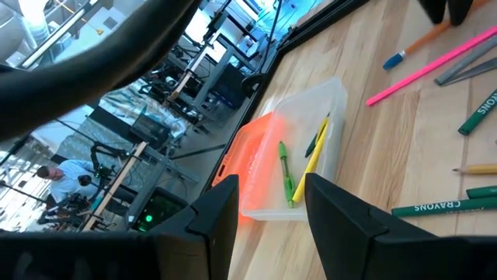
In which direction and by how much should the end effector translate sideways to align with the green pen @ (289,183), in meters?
0.043 m to the right
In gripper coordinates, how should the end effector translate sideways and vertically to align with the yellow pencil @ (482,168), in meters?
0.167 m to the right / 0.028 m down
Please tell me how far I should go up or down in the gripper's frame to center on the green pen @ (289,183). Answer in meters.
0.116 m down
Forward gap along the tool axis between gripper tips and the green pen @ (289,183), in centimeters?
21.1 cm
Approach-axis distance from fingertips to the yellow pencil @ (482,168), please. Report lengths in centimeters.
7.6 cm
